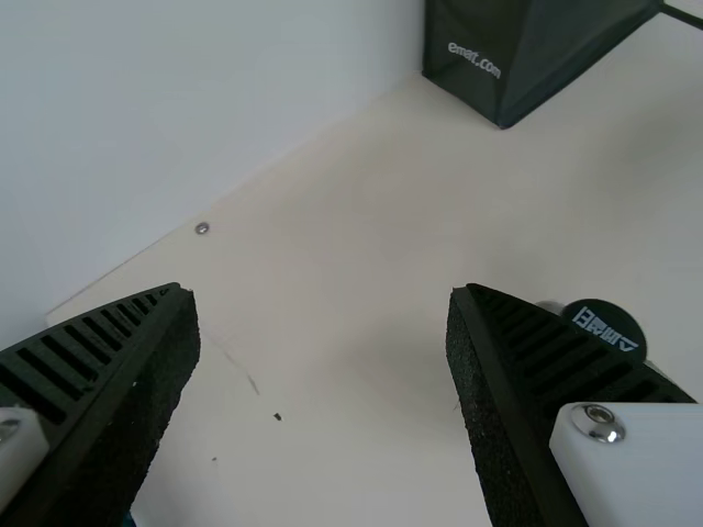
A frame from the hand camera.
(1) Order pixel x=178, y=357 and pixel x=511, y=160 by distance to the camera: which is closest?
Solution: Pixel x=178, y=357
(2) Tell me the distance between the camera and pixel x=293, y=382.
Solution: 35.8 centimeters
(3) Measure pixel x=256, y=171 to pixel x=511, y=160, straight line.
Solution: 26.6 centimeters
(4) Which is the closer of the two, pixel x=492, y=69 or pixel x=67, y=198?
Solution: Pixel x=67, y=198
(5) How far is pixel x=350, y=233 from where the picture was taken?
Solution: 41.8 centimeters
